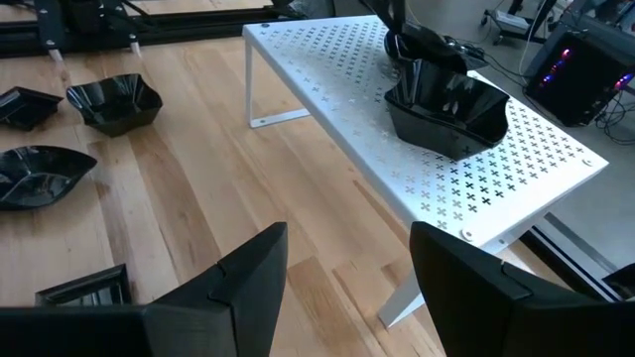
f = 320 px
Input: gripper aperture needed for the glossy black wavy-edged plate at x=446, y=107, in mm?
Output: 91 millimetres
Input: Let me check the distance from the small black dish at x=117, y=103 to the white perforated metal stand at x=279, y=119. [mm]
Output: 213 millimetres
